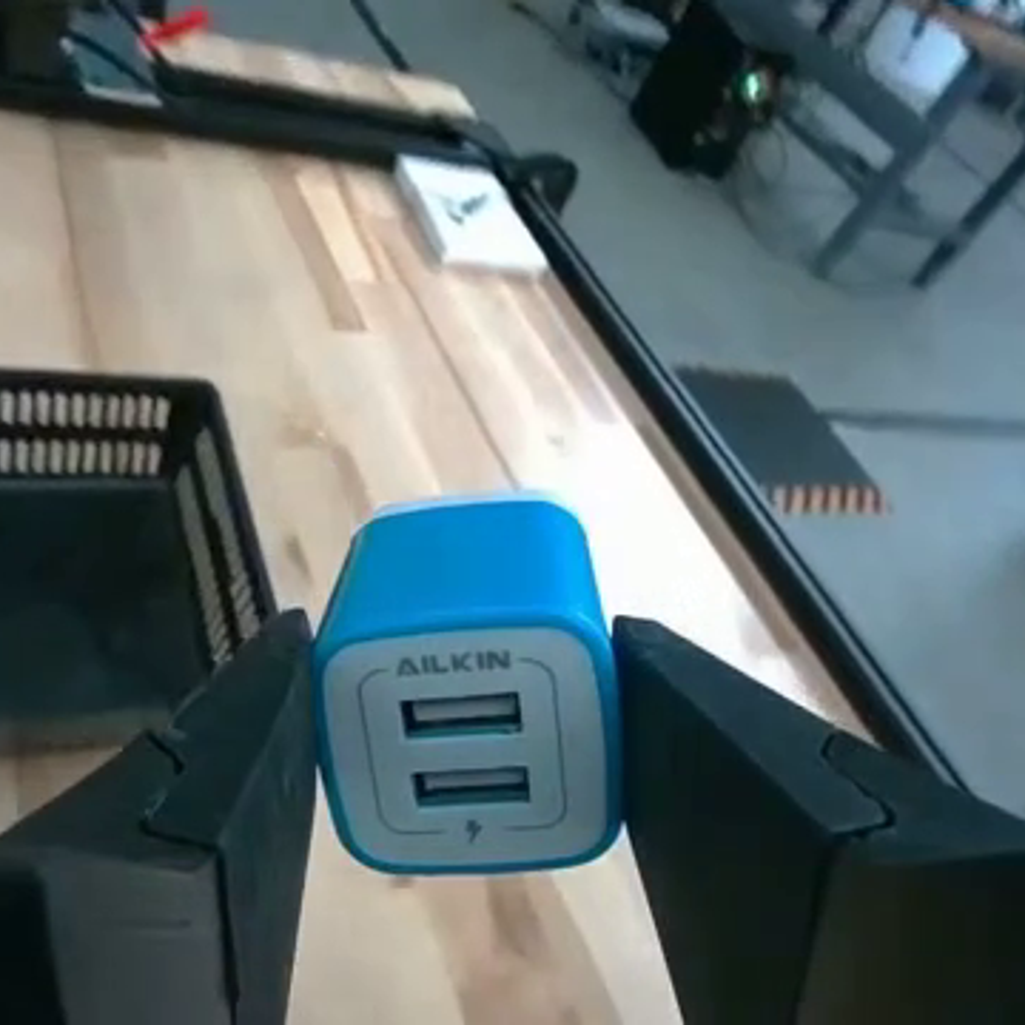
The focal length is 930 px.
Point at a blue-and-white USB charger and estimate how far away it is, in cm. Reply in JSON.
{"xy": [462, 650], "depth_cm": 9.3}
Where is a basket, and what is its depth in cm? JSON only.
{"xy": [101, 582], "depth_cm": 37.3}
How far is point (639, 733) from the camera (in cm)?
9.0
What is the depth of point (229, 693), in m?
0.08
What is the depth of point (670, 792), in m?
0.08
